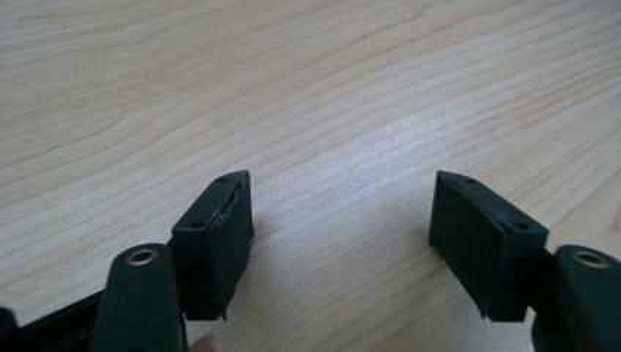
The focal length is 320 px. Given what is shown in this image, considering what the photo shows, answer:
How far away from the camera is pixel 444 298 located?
97mm

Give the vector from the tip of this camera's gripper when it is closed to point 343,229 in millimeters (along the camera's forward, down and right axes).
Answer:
(-5, 11, 2)

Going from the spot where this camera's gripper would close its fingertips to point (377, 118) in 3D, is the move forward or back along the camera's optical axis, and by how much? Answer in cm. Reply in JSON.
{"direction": "forward", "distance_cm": 1.9}

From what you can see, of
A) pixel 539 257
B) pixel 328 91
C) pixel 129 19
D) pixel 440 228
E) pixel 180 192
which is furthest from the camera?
pixel 129 19

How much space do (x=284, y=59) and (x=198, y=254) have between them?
111mm

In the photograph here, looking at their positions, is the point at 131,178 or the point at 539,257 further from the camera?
the point at 131,178

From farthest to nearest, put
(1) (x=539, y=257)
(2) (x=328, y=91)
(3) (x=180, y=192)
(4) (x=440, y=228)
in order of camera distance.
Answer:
(2) (x=328, y=91)
(3) (x=180, y=192)
(4) (x=440, y=228)
(1) (x=539, y=257)

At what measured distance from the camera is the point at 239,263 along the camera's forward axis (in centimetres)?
8.4

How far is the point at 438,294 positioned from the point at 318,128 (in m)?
0.07

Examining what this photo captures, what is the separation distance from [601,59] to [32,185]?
0.25m

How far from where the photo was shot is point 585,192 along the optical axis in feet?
0.38

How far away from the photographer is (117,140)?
0.13 metres

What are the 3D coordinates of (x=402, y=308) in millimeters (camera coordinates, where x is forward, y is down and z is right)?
(95, 40, 27)

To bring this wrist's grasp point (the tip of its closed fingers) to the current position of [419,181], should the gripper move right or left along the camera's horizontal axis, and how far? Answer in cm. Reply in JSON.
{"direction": "right", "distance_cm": 3.1}

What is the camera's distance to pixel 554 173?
0.390 feet

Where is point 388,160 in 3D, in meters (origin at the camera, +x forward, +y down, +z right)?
(0.122, -0.006, 0.030)

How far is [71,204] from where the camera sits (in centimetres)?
11.2

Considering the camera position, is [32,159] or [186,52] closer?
[32,159]

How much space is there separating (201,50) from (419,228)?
0.13m

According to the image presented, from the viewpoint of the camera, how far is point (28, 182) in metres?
0.12

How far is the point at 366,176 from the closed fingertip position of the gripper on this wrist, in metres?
0.01

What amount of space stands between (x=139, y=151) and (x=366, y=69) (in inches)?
4.08

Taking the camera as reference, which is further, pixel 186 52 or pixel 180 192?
pixel 186 52

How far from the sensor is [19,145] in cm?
12.5

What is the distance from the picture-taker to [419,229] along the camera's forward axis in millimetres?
108

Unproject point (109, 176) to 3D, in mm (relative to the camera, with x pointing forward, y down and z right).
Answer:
(118, 0, -75)

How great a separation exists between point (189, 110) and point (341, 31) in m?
0.09
